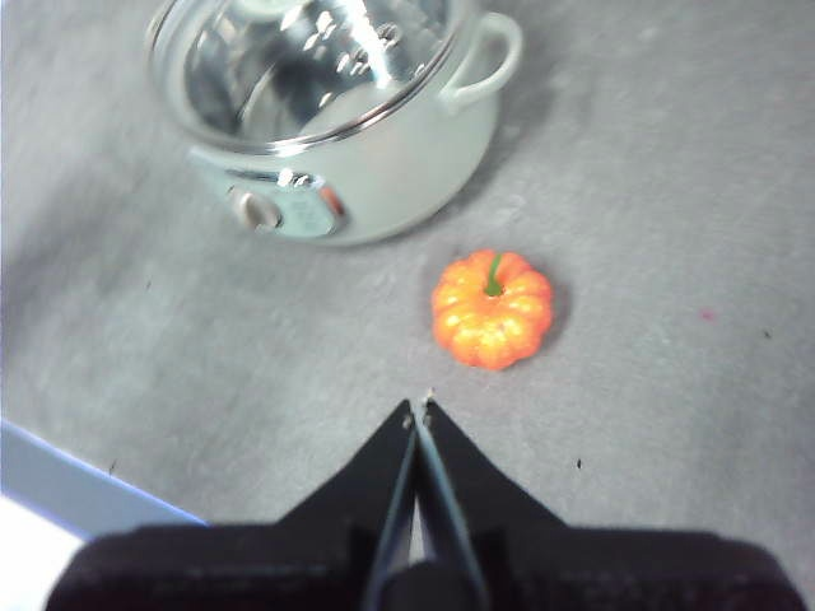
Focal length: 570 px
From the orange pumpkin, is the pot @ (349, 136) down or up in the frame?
Up.

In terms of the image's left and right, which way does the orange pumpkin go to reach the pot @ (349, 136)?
Left.

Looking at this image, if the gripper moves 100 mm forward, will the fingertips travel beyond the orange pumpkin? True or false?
False.

